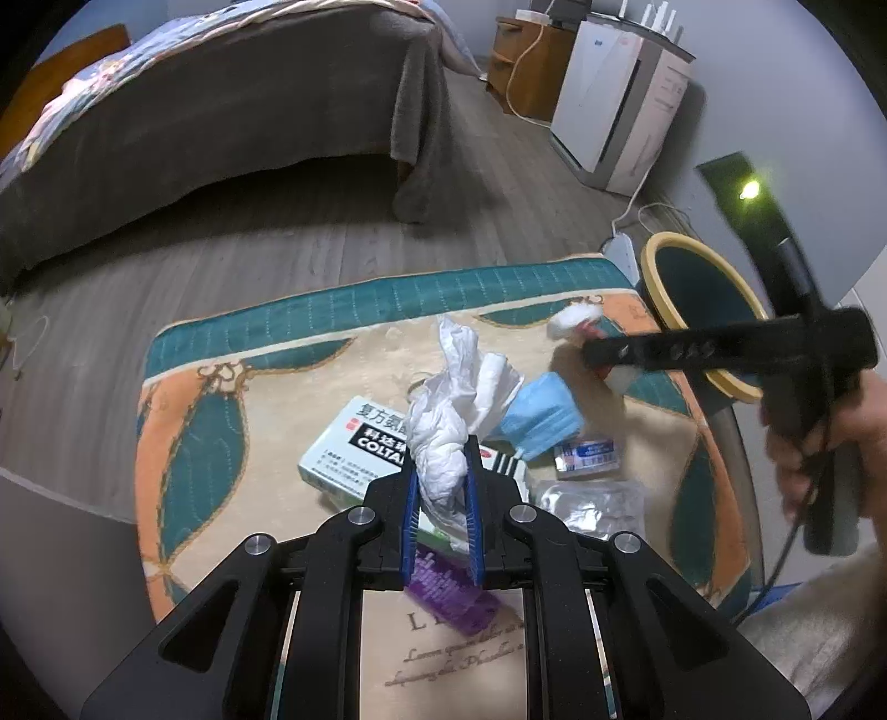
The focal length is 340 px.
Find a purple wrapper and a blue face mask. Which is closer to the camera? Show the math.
Purple wrapper: pixel (449, 593), depth ≈ 16.5 cm
Blue face mask: pixel (546, 418), depth ≈ 22.6 cm
Comparison: 16.5 < 22.6
Answer: purple wrapper
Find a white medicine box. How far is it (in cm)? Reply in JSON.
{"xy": [355, 443], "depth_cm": 20.0}
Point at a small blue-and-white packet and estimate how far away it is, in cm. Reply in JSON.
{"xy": [588, 457], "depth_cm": 23.2}
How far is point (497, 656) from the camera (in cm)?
16.3
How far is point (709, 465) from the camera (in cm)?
23.5
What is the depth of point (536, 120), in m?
1.222
